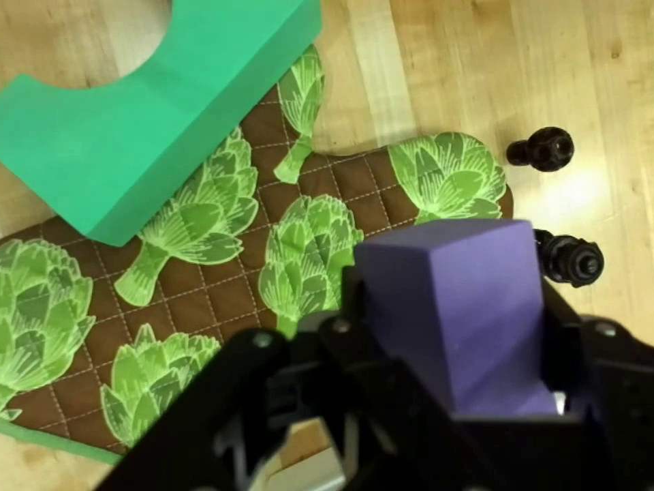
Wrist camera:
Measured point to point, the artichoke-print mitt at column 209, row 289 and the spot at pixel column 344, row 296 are 0.14 meters apart.
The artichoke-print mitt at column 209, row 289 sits 0.27 meters from the camera.
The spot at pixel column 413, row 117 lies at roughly 0.30 meters from the camera.
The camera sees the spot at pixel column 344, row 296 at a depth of 0.15 meters.
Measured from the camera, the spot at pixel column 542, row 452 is 0.09 meters away.
